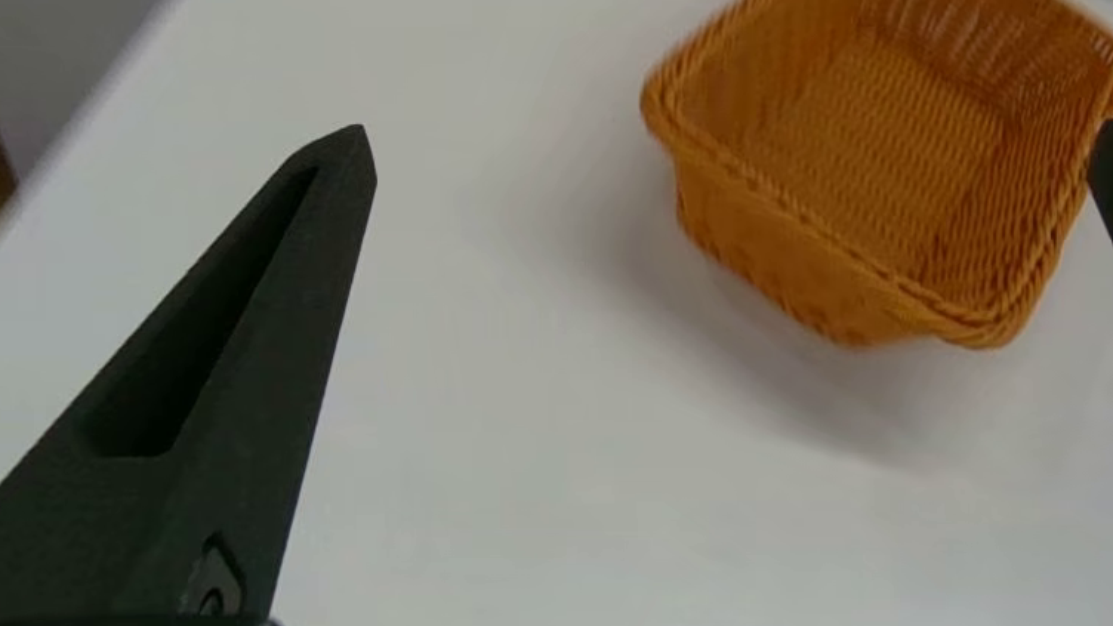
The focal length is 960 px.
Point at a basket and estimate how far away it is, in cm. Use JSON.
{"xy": [891, 120], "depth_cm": 59.8}
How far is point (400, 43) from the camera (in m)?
0.518
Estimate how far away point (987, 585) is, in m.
0.423
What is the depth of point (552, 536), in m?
0.380
